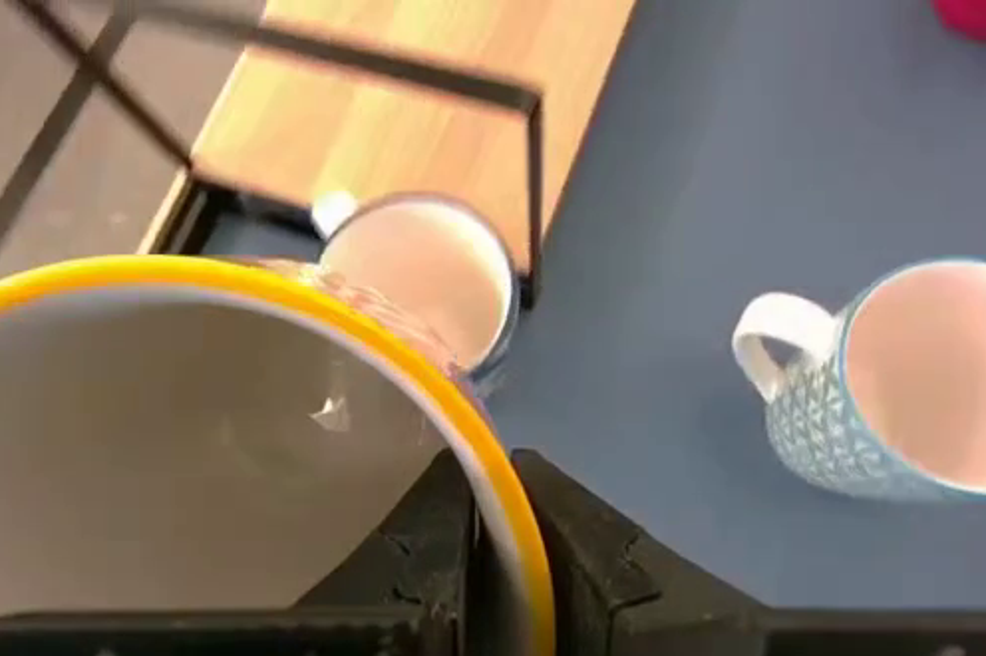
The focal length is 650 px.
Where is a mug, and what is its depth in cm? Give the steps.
Pixel: (913, 396)
Endpoints: (897, 271), (897, 499)
Span in pixels = 499 − 271 = 228 px
True span ≈ 8.3 cm
Depth = focal length × true span ÷ span in pixels = 650 × 8.3 ÷ 228 = 23.7 cm
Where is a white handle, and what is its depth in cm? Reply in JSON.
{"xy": [786, 319], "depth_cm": 24.3}
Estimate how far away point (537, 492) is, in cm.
8.7
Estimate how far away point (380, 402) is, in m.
0.133
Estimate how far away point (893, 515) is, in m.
0.303
